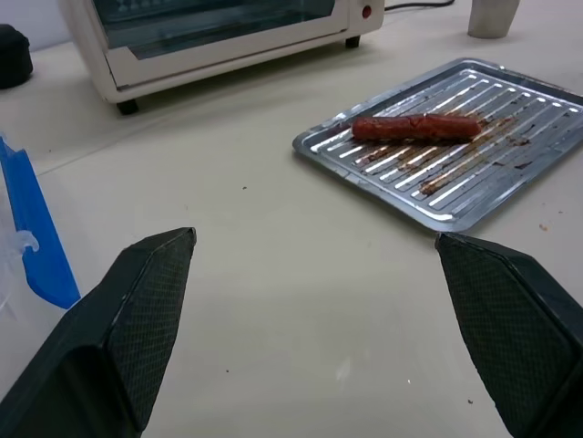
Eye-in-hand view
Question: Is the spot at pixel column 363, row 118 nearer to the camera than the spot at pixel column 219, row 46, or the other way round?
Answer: spot at pixel column 363, row 118

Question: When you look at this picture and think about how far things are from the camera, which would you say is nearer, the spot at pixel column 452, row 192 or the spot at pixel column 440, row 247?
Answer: spot at pixel column 440, row 247

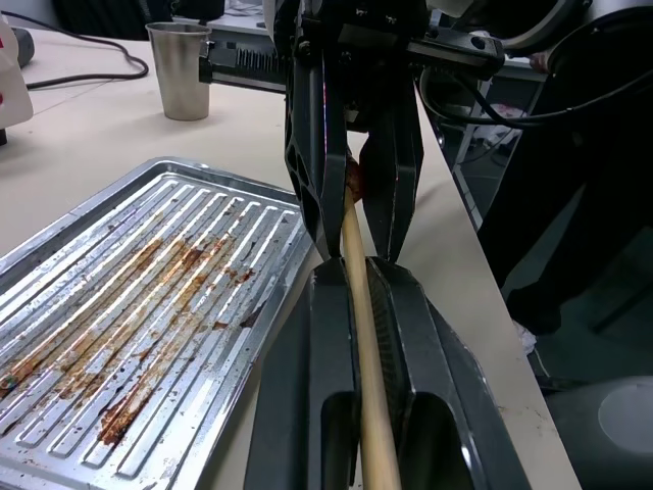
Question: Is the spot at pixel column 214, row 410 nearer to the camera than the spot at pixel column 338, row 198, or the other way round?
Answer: spot at pixel column 338, row 198

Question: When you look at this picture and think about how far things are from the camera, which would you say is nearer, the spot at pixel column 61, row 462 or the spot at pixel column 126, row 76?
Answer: spot at pixel column 61, row 462

